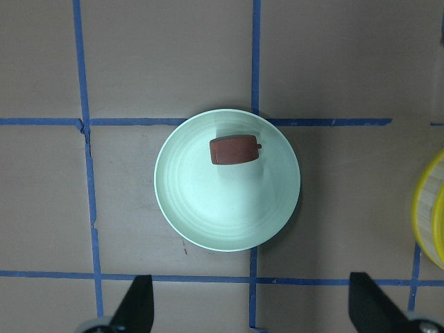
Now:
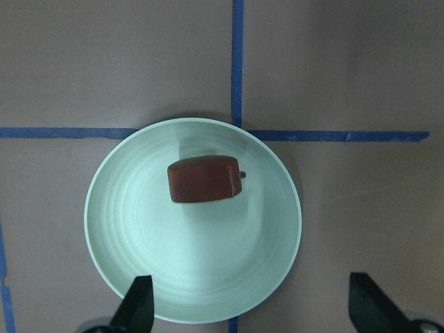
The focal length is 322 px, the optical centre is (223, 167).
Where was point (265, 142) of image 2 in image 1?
[275, 125]
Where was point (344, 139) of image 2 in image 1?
[330, 124]
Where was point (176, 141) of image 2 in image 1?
[214, 125]
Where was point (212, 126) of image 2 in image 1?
[239, 115]
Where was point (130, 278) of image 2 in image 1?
[182, 221]
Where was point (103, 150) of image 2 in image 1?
[165, 133]
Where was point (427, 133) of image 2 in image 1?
[390, 119]
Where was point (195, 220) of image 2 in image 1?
[227, 181]
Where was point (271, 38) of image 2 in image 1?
[278, 55]
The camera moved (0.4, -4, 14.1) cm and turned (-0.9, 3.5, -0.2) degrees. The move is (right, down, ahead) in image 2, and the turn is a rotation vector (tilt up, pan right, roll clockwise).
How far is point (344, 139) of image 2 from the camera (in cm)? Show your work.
Match in image 1: (330, 124)
Lens distortion: small
Corrected for the turn = (330, 124) rotated by (0.9, -3.5, 0.2) degrees = (309, 120)
Disparity in x = 309 - 344 = -35 px
Pixels from centre = 309 - 223 = 86 px
Depth = (focal length × move right - pixels from centre × move ahead) / disparity = (322 × 0.4 - 86 × 14.1) / (-35) = (128.8 - 1212.6) / (-35) = -1083.8 / (-35) = 31.0 cm
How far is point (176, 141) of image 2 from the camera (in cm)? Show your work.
Match in image 1: (214, 125)
Lens distortion: small
Corrected for the turn = (214, 125) rotated by (0.9, -3.5, 0.2) degrees = (194, 120)
Disparity in y = 120 - 141 = -21 px
Pixels from centre = 120 - 167 = -47 px
Depth = (focal length × move down - pixels from centre × move ahead) / disparity = (322 × (-4) - (-47) × 14.1) / (-21) = (-1288 - (-662.7)) / (-21) = -625.3 / (-21) = 29.8 cm
